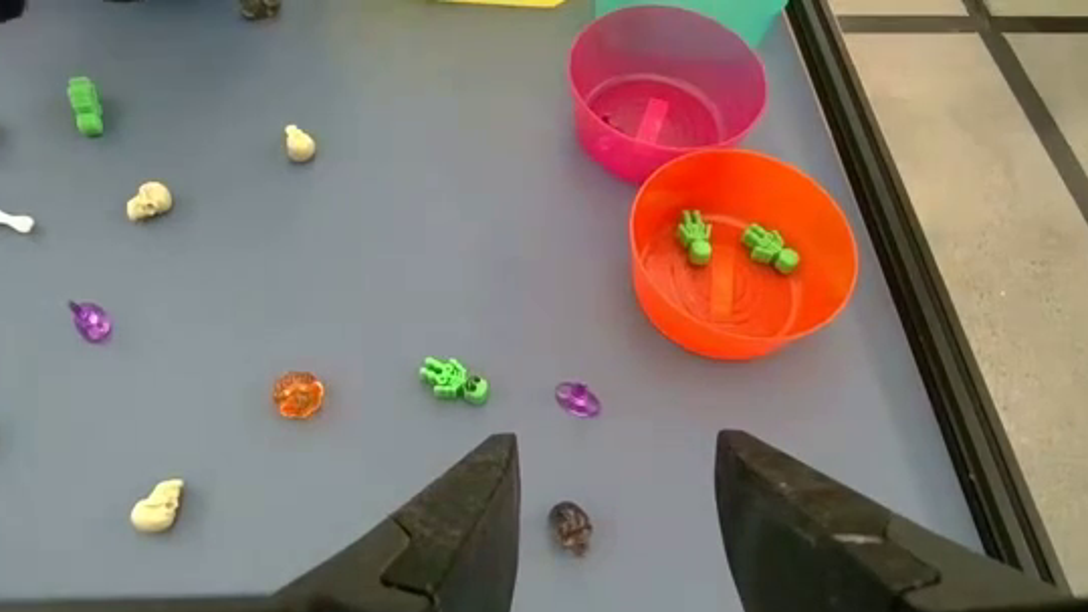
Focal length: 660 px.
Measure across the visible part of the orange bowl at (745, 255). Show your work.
Real size ≈ 11.7 cm
Edges: (630, 255), (856, 255)
Size in pixels = 856 - 630 = 226 px
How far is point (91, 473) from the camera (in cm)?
29.9
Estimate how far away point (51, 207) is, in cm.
35.8
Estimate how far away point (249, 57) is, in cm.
42.0
